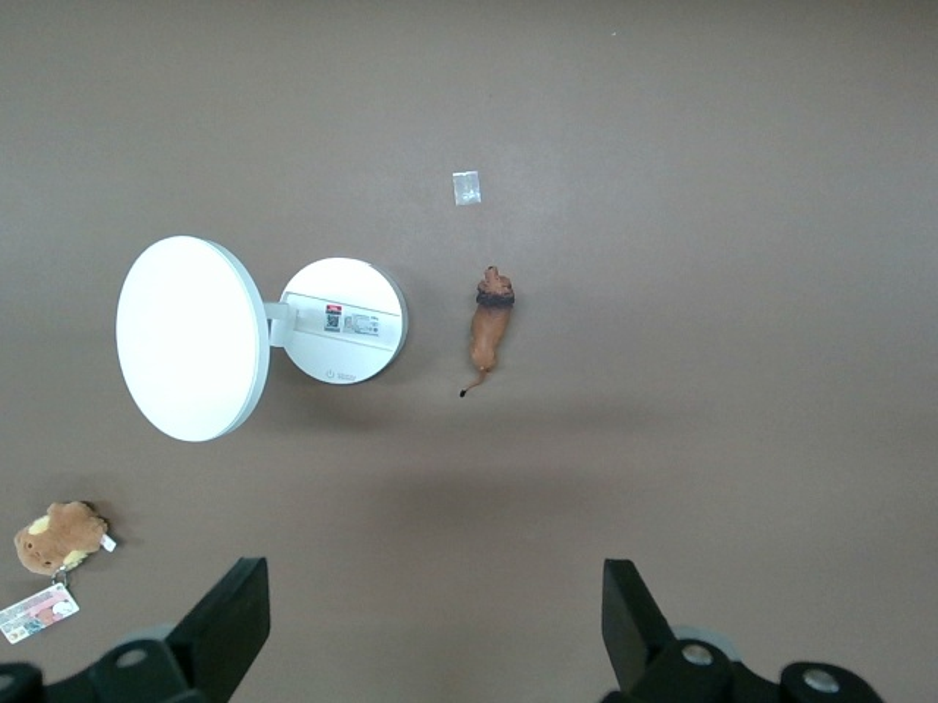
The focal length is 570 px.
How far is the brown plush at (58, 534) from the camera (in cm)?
57.0
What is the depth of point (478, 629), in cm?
59.6
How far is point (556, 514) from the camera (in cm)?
57.7
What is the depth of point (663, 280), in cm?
54.4
